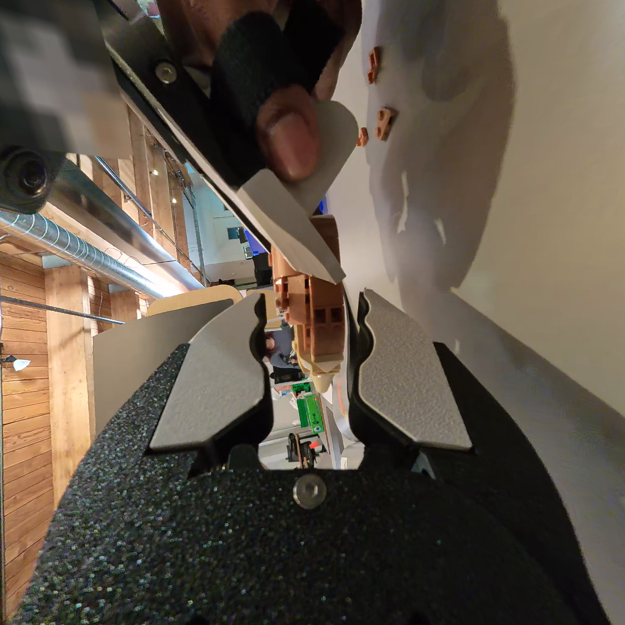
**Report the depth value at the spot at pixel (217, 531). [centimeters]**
4.5 cm

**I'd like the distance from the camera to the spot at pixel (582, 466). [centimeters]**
8.0 cm

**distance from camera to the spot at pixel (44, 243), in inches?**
90.2 in

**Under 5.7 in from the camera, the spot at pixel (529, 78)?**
yes

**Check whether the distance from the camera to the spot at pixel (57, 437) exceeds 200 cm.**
yes

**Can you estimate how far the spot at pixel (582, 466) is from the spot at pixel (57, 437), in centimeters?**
416.7 cm

